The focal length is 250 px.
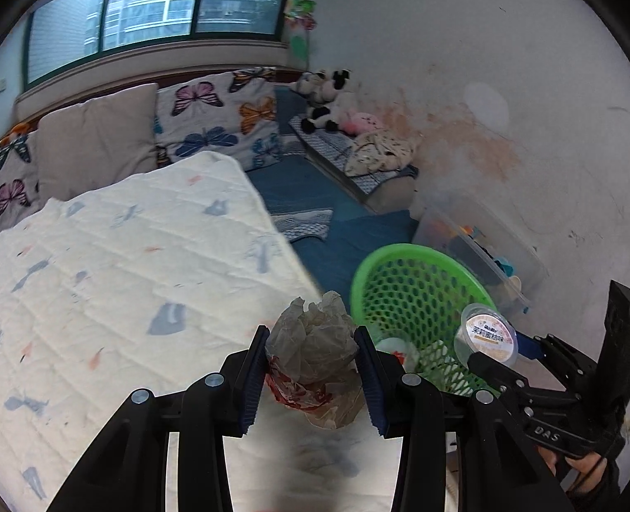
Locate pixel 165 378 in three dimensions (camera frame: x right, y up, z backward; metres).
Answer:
(-0.135, -0.109, -0.181)

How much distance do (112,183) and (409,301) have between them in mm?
1063

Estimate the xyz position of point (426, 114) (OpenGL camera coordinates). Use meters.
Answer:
(0.454, 0.578, -0.846)

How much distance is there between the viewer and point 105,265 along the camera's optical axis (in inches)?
9.60

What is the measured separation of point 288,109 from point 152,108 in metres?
0.670

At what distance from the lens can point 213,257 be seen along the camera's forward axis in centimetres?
29.1

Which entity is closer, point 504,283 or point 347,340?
point 347,340

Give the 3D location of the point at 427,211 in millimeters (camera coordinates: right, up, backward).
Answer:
(317, 127, -662)

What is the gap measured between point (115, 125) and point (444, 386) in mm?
1263

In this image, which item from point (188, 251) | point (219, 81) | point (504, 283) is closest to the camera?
point (188, 251)

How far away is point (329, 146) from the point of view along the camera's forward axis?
3.540 feet

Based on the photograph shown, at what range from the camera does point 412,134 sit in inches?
36.98

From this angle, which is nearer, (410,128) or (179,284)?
(179,284)

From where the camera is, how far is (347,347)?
10.0 centimetres

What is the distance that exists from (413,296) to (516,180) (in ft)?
2.062

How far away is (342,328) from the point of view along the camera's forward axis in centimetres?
10.5

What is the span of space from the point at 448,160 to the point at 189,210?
91.4 cm

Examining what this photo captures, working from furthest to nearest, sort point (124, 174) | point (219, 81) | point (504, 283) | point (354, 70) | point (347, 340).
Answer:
point (354, 70) > point (219, 81) > point (124, 174) > point (504, 283) > point (347, 340)

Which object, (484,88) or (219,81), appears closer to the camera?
(484,88)

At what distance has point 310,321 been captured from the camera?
10.2 cm

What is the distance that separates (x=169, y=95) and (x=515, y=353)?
1191 mm

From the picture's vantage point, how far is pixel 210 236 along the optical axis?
0.315 meters

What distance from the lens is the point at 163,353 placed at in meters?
0.196
